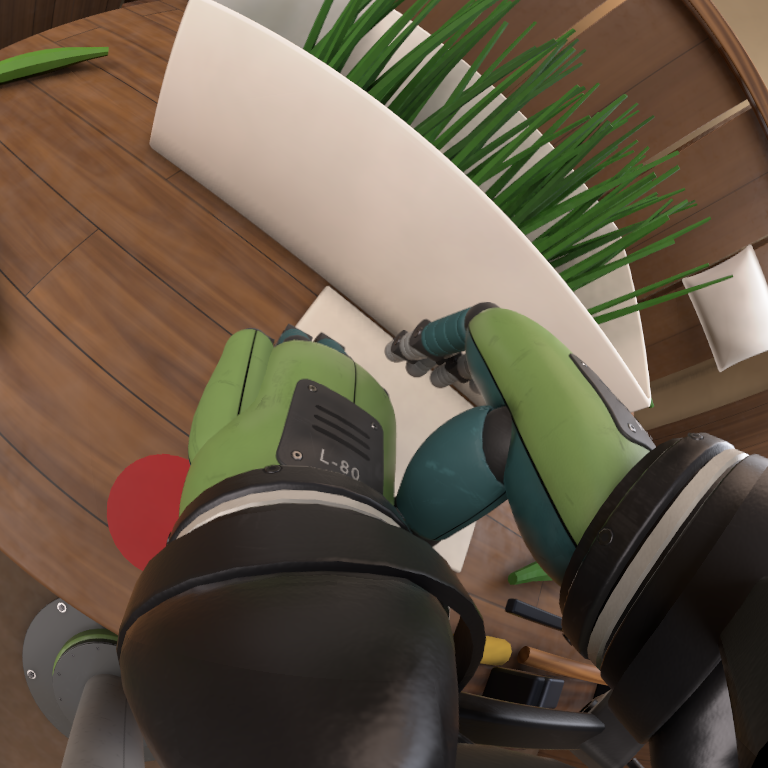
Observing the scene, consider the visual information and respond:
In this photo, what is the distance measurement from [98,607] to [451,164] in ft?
1.866

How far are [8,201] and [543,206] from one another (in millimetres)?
898

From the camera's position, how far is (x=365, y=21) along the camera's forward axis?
31.2 centimetres

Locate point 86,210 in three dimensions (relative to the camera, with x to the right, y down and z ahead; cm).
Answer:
(-38.8, -22.6, 34.8)

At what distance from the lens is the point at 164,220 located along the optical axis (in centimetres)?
41.2

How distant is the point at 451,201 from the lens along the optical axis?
0.367 metres

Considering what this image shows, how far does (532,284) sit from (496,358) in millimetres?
348

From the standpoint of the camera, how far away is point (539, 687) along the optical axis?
1.207 feet

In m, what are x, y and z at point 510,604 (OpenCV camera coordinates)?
(0.159, 0.277, 0.400)

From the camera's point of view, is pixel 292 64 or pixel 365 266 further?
pixel 365 266

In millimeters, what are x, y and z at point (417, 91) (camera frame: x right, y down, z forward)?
(59, -519, 528)

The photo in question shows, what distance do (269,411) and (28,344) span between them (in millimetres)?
396

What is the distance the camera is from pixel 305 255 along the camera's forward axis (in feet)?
1.651

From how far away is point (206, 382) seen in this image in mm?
392

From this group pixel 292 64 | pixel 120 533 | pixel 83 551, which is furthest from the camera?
pixel 292 64

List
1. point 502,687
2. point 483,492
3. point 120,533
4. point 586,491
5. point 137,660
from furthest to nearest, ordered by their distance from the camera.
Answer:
point 502,687 → point 120,533 → point 483,492 → point 586,491 → point 137,660

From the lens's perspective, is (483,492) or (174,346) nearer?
(483,492)

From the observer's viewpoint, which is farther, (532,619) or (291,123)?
(532,619)

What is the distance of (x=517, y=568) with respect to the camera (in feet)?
1.866

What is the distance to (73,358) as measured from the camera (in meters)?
0.308

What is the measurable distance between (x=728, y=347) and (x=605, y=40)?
1.403m

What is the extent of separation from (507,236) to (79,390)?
48.6 cm

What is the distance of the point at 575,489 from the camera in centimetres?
7.0
